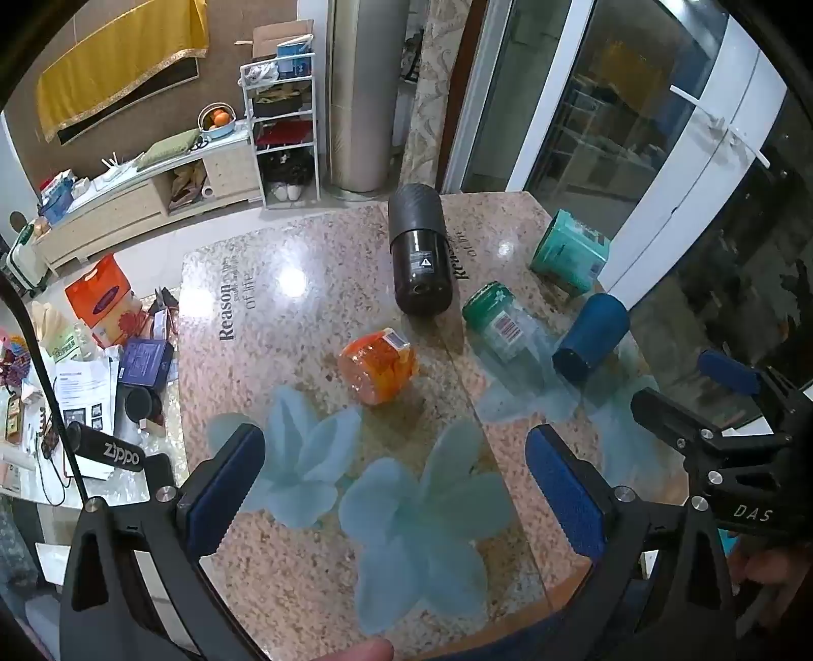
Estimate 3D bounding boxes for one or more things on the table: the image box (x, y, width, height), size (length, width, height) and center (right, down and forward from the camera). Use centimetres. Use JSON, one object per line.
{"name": "green tin can", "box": [462, 281, 64, 82], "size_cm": [7.8, 5.0, 6.5], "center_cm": [10.1, -0.1, 35.0]}
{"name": "black bottle", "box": [388, 184, 65, 133], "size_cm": [17.6, 6.8, 7.7], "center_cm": [1.2, -9.7, 38.4]}
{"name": "dark blue cup", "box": [552, 293, 78, 92], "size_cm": [11.4, 6.7, 7.1], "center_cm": [23.7, 1.2, 35.8]}

